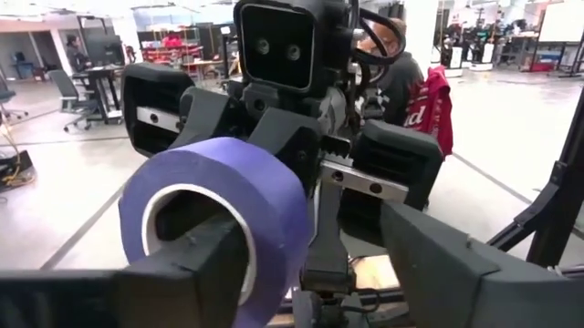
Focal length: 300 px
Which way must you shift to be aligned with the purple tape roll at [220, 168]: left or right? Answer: Left.
